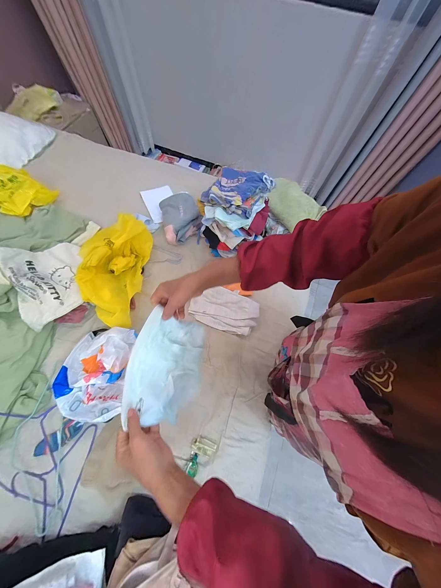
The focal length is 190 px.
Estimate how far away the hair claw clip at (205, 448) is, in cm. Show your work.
Edge pixels: (192, 442), (216, 450)
Real size ≈ 7.7 cm
Size in the image = sqrt((216 - 192)^2 + (450 - 442)^2) = 25 px
Distance from the camera = focal length * real size / size in the image = 190 * 7.7 / 25 = 58.5 cm
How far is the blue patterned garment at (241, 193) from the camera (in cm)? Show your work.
Edge pixels: (200, 199), (273, 182)
Real size ≈ 25.3 cm
Size in the image = sqrt((273 - 200)^2 + (199 - 182)^2) = 75 px
Distance from the camera = focal length * real size / size in the image = 190 * 25.3 / 75 = 64.1 cm
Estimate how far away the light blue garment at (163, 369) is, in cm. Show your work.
Edge pixels: (160, 306), (145, 427)
Real size ≈ 28.8 cm
Size in the image = sqrt((160 - 145)^2 + (427 - 306)^2) = 122 px
Distance from the camera = focal length * real size / size in the image = 190 * 28.8 / 122 = 44.9 cm
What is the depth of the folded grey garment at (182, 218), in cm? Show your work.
Edge pixels: (173, 194), (184, 241)
Real size ≈ 21.4 cm
Size in the image = sqrt((184 - 173)^2 + (241 - 194)^2) = 48 px
Distance from the camera = focal length * real size / size in the image = 190 * 21.4 / 48 = 84.7 cm
